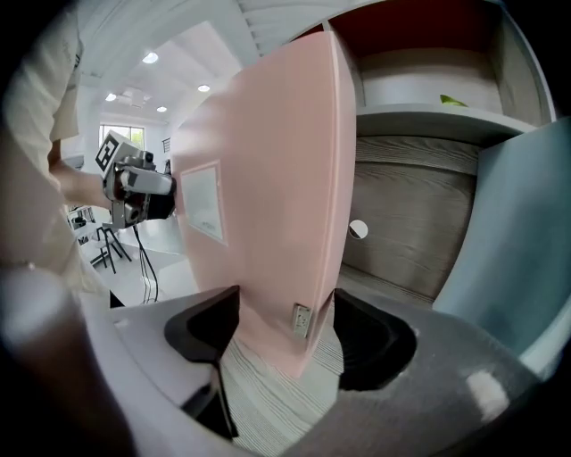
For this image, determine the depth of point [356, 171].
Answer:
about 28.2 centimetres
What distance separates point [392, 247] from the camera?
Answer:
about 26.4 centimetres
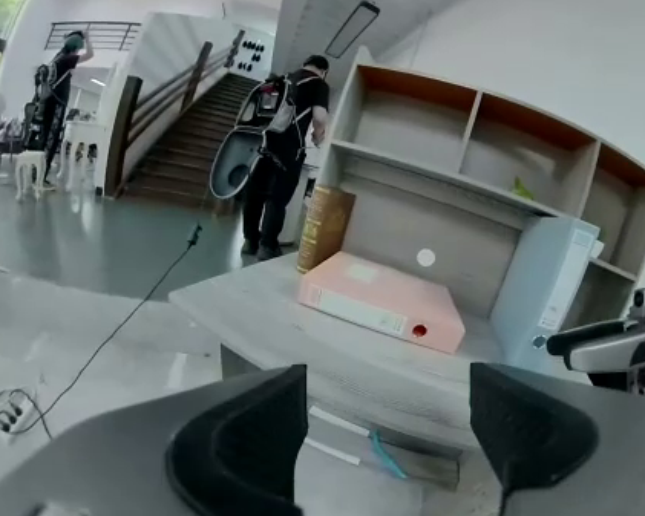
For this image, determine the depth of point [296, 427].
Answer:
about 7.5 centimetres
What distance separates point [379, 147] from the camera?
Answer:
about 60.6 centimetres
